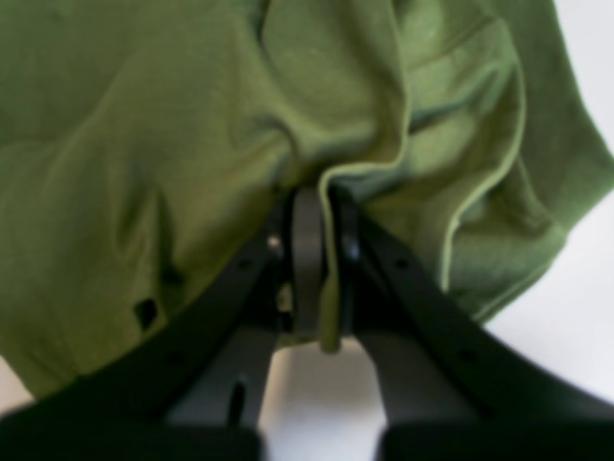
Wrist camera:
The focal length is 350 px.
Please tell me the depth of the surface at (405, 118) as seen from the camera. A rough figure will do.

108 mm from the camera.

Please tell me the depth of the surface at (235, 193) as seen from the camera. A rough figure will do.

115 mm from the camera.

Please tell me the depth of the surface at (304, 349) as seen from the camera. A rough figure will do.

129 mm from the camera.

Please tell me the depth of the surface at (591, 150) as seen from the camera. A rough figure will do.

101 mm from the camera.

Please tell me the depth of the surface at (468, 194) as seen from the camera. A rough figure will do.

102 mm from the camera.

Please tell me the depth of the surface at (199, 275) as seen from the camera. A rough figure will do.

121 mm from the camera.

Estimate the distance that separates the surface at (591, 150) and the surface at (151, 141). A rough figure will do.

Roughly 140 mm.

